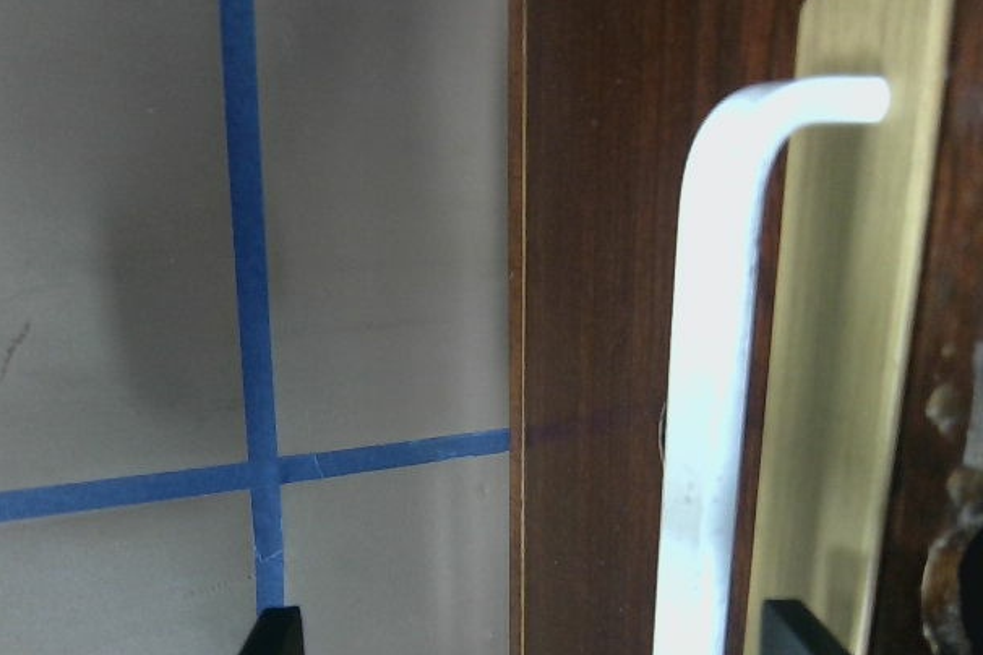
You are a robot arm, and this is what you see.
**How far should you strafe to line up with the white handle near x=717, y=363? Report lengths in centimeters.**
My estimate is 3.0cm to the right.

